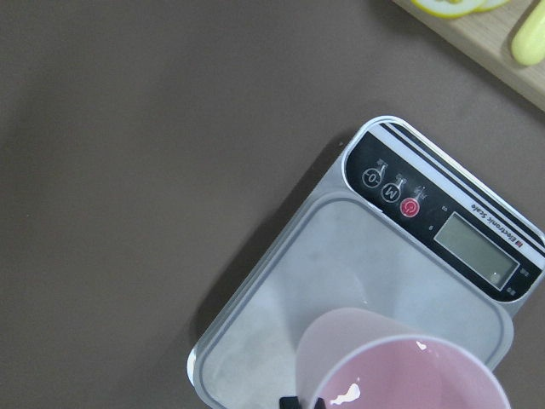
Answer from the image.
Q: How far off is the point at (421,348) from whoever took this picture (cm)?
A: 20.9cm
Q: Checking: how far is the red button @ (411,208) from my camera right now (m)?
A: 0.238m
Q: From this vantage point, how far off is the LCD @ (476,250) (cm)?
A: 24.2cm
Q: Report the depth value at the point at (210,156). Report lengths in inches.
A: 10.0in
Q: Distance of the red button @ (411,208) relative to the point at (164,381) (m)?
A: 0.193m
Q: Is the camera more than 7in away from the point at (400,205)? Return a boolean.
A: true
